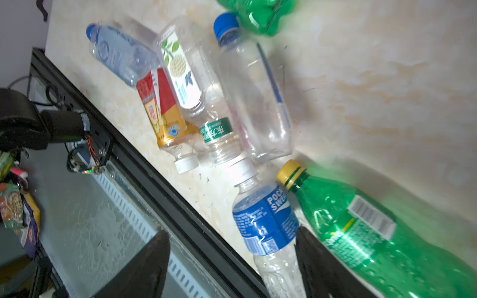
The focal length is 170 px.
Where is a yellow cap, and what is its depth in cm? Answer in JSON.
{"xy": [287, 176], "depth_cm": 18.0}
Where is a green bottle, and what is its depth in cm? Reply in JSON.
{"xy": [406, 267], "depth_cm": 12.0}
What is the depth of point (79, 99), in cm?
38.4
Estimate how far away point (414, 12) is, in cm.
15.1
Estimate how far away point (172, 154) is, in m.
0.225
